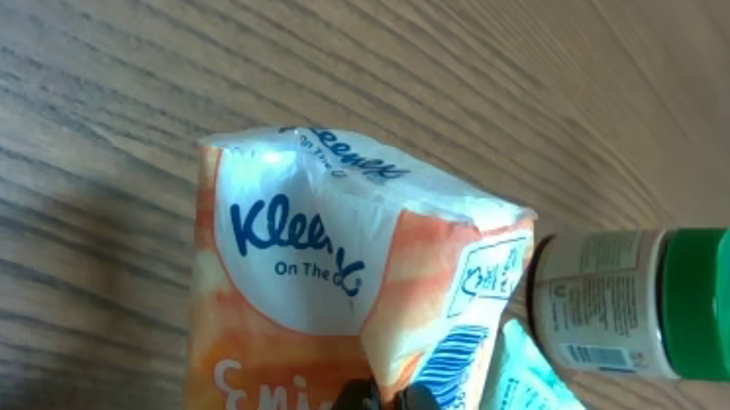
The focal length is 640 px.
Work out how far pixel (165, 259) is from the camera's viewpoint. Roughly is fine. 17 cm
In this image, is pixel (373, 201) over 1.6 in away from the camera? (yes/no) yes
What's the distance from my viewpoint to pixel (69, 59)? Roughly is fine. 15 cm
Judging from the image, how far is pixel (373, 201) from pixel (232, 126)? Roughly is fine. 10 cm
